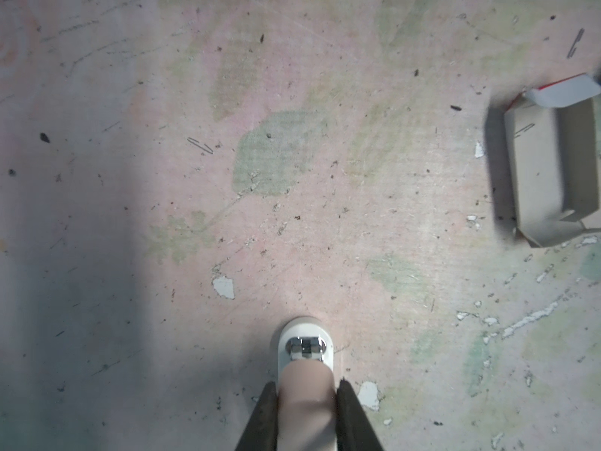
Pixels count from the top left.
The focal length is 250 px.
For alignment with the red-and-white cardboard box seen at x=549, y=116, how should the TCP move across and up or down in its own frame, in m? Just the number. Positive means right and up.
(0.12, 0.08)
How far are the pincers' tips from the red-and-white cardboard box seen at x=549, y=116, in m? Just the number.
0.16
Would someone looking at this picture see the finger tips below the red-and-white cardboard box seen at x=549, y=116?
yes
